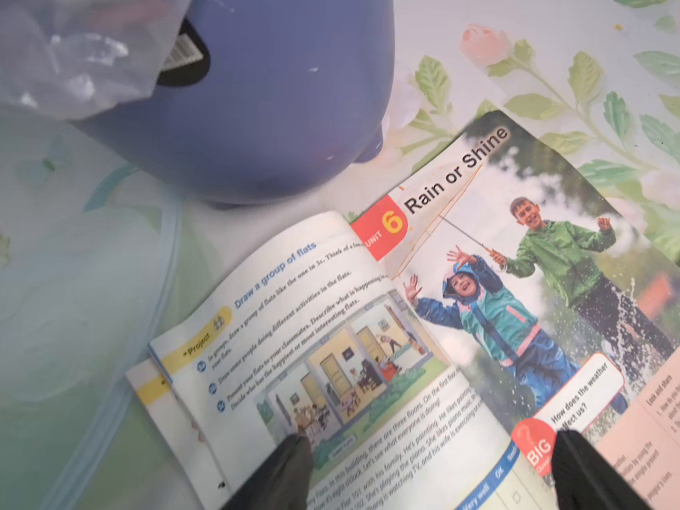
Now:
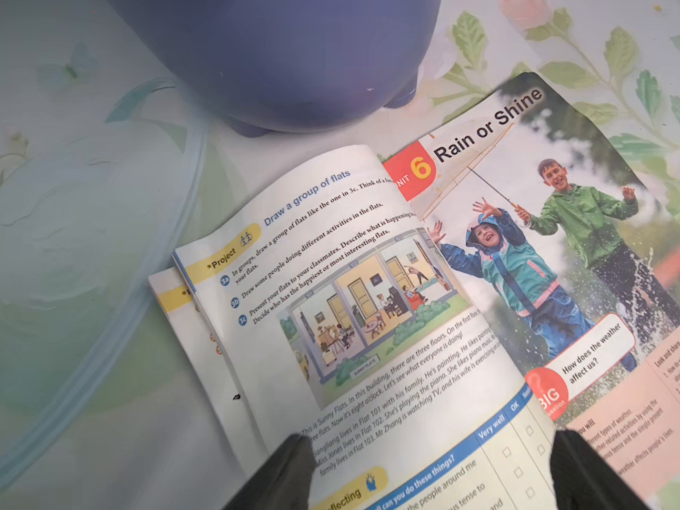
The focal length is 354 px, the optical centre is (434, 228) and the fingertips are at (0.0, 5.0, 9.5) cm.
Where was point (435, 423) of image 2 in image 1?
[417, 502]
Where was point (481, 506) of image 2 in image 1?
out of view
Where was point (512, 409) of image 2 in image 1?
[497, 476]
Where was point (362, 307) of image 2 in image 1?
[336, 384]
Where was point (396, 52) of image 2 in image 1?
[351, 120]
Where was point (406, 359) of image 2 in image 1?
[383, 435]
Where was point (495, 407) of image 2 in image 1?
[479, 476]
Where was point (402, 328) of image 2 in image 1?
[377, 402]
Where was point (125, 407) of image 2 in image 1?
[112, 507]
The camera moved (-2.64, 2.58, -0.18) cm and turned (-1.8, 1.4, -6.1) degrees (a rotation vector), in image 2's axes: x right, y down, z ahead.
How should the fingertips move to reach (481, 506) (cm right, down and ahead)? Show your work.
In image 1: out of view, so can't triangulate
Estimated depth ≈ 18.9 cm
Right of the camera ≈ 2.5 cm
Down from the camera ≈ 13.9 cm
From the fingertips = (right, down, depth) - fingertips = (2.5, 13.9, 18.9) - (0.0, 5.0, 9.5) = (2.5, 8.9, 9.4) cm
Is that point where the fingertips would close? no
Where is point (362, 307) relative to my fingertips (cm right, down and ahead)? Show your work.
In image 1: (336, 384)
Lens distortion: small, but non-square pixels can throw off triangulation
Estimated depth ≈ 22.0 cm
Right of the camera ≈ -4.5 cm
Down from the camera ≈ 4.6 cm
From the fingertips = (right, down, depth) - fingertips = (-4.5, 4.6, 22.0) - (0.0, 5.0, 9.5) = (-4.5, -0.4, 12.5) cm
Is that point where the fingertips would close? no
